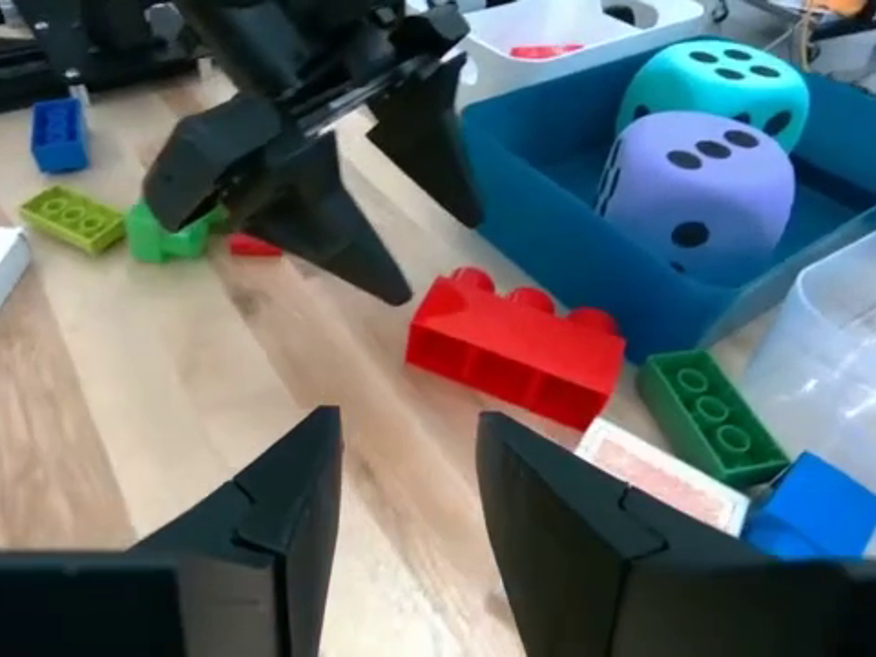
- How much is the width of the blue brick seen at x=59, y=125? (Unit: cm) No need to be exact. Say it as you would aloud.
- Four centimetres
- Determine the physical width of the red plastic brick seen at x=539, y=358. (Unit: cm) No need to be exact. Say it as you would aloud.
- Six centimetres
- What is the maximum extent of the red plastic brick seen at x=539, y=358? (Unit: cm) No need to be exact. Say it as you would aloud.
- Nine centimetres
